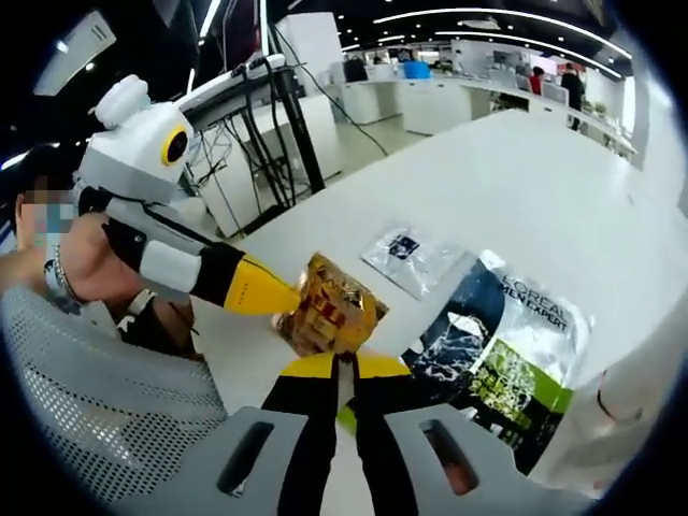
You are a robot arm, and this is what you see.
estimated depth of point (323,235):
21.9 centimetres.
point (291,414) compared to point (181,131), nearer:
Point (291,414).
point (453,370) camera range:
10.6 centimetres.
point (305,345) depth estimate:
13.5 centimetres.
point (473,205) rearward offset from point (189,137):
9.0 centimetres.
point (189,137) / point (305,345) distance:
16.6 centimetres.
